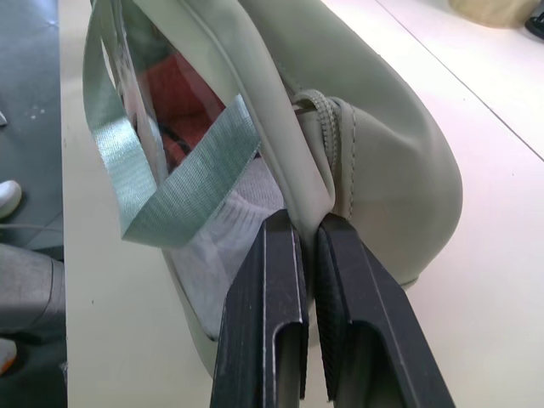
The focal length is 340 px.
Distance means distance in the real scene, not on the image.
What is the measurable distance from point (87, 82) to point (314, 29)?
124 millimetres

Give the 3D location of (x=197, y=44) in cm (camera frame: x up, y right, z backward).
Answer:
(5.0, -2.2, -10.6)

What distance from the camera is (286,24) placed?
0.117 m

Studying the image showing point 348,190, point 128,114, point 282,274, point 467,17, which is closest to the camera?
point 282,274

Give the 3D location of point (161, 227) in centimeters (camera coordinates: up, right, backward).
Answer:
(-0.9, -3.8, -12.0)

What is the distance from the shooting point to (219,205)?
0.365ft

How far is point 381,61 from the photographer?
0.373ft

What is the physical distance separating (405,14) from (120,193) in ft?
1.613

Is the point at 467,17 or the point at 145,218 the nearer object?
the point at 145,218

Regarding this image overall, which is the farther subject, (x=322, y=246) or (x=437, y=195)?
(x=437, y=195)

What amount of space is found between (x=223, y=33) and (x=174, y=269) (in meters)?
0.146

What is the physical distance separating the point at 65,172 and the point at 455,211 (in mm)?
267

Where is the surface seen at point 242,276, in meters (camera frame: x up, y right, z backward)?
(-0.015, -0.005, -0.068)

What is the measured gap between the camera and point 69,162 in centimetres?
26.6

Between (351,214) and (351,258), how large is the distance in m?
0.033

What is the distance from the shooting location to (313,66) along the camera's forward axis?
0.379 feet

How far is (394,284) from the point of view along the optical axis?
64mm

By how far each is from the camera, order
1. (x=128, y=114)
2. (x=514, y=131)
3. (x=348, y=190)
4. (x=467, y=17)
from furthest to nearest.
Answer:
(x=467, y=17), (x=514, y=131), (x=128, y=114), (x=348, y=190)

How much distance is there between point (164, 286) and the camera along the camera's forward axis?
206mm

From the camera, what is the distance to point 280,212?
0.286 ft

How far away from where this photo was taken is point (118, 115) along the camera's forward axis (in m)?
0.171

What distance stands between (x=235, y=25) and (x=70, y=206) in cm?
20.5
